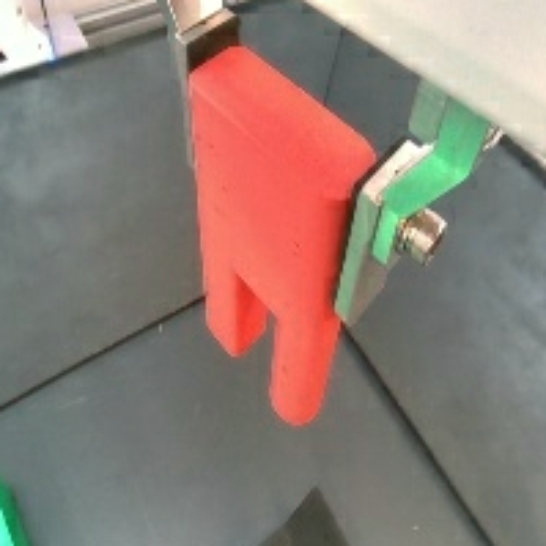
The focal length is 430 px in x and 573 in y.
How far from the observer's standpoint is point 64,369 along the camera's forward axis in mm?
419

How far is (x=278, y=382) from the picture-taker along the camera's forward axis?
0.172 meters

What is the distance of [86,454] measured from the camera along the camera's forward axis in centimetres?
38.7

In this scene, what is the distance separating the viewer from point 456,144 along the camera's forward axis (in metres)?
0.093

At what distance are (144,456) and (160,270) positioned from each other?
14.8 cm

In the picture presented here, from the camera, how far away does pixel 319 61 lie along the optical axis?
0.544 metres

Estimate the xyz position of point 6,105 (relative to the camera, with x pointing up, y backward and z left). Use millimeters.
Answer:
(115, -384, 244)

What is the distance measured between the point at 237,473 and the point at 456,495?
0.672ft

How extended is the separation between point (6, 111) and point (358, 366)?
0.390m

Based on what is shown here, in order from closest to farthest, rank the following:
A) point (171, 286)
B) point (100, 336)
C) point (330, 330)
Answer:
point (330, 330) < point (100, 336) < point (171, 286)

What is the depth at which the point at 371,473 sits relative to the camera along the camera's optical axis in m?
0.404

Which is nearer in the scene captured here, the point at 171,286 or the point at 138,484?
the point at 138,484

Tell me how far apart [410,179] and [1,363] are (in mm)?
420

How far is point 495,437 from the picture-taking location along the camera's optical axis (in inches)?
15.06

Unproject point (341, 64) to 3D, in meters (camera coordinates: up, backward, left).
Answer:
(0.194, -0.549, -0.085)

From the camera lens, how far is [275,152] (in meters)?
0.120

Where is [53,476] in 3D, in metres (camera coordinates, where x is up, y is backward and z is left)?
(-0.139, -0.374, 0.201)

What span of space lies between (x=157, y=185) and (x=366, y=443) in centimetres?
28.9

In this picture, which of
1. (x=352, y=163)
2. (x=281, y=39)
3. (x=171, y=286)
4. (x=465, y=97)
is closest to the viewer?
(x=465, y=97)

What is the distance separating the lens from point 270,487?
38.8cm

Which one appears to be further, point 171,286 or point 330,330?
point 171,286

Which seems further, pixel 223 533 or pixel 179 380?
pixel 179 380

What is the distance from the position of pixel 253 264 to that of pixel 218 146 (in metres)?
0.032
